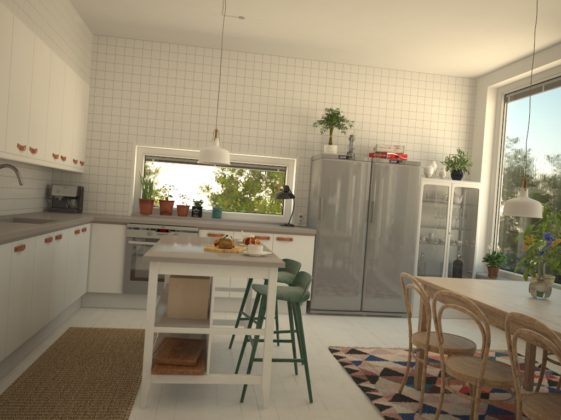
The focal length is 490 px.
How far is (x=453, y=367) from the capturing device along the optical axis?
8.26ft

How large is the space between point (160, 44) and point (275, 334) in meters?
3.41

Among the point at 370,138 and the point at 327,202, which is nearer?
the point at 327,202

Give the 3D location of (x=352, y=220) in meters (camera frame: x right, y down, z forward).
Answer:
(0.79, 0.16, 5.30)

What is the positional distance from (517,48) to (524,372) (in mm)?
3156

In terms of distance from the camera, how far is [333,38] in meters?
4.93

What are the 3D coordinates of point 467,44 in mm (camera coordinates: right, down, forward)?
(1850, -1613, 4817)

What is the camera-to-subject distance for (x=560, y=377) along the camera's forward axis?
335 centimetres

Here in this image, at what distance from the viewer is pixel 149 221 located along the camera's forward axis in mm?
4904

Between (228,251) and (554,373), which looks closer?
(228,251)

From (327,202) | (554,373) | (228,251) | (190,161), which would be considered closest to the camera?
(228,251)

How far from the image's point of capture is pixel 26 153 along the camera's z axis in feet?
11.8

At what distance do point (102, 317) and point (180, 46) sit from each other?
10.0 ft

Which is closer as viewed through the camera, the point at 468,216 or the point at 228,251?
the point at 228,251

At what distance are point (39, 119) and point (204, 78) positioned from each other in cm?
214

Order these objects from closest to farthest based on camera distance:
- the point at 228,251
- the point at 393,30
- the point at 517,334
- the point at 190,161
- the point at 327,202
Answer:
the point at 517,334, the point at 228,251, the point at 393,30, the point at 327,202, the point at 190,161

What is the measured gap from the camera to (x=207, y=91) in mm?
5540

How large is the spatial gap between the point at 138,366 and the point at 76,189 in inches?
99.0

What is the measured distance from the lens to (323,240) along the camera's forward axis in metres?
5.26

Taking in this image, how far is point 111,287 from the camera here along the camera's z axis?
4.89 meters

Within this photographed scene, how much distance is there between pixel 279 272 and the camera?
150 inches

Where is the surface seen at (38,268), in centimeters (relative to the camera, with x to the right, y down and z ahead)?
(-167, 43, 336)

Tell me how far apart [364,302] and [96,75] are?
387 centimetres
